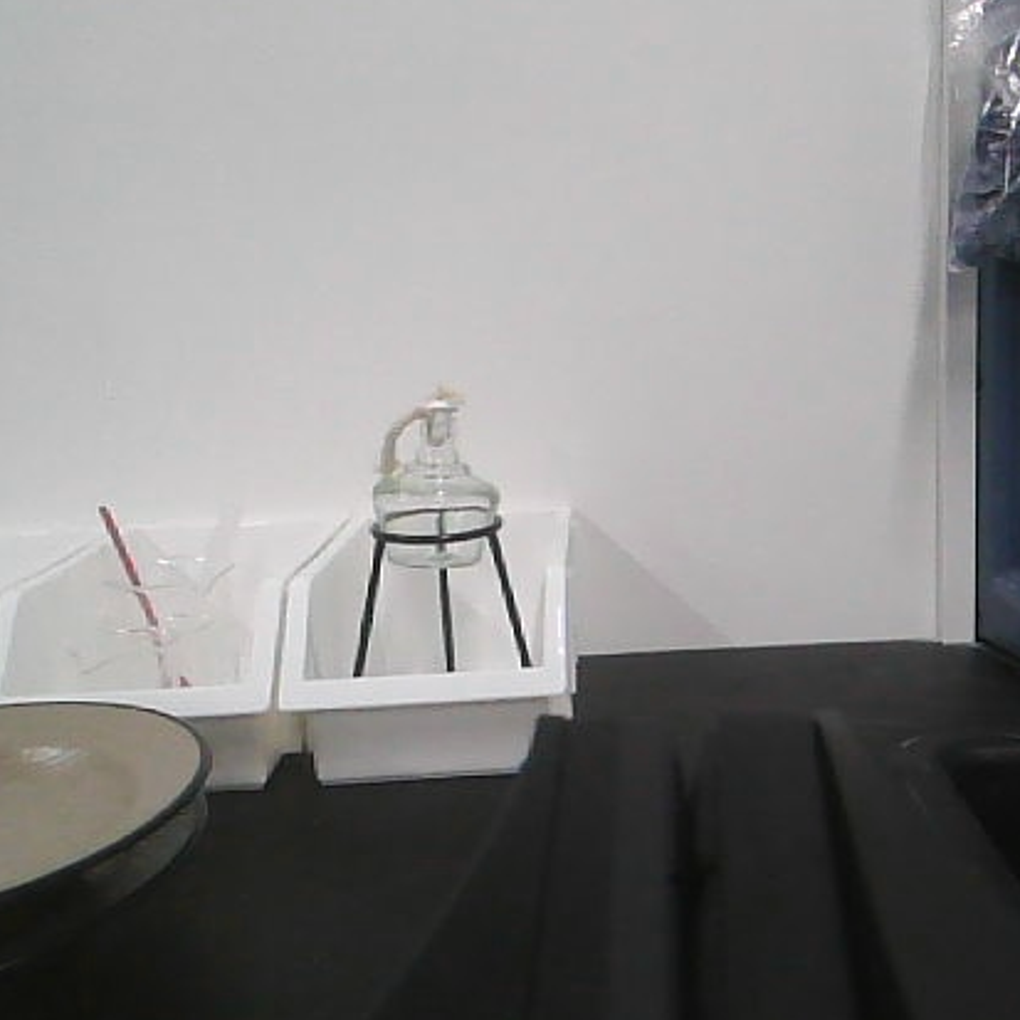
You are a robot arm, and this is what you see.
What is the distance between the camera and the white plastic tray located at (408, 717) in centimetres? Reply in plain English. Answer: In this image, the depth of the white plastic tray located at (408, 717) is roughly 67cm.
